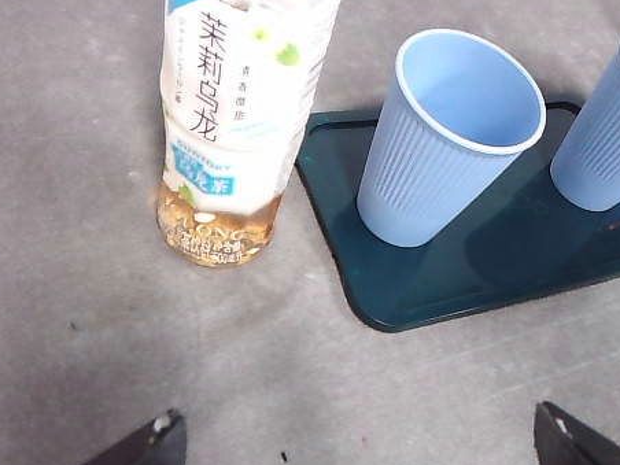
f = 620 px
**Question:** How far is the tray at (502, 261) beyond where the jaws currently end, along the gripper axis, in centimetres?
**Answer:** approximately 27.8 cm

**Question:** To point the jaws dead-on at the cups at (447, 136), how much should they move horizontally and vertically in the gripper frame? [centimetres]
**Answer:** right by 4.0 cm, up by 3.0 cm

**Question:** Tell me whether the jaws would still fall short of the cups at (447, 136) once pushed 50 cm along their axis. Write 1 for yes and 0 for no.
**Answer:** 0

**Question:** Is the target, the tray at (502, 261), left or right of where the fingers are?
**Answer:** right

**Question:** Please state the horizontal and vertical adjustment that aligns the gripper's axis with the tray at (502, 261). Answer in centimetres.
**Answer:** right by 9.1 cm, down by 6.2 cm

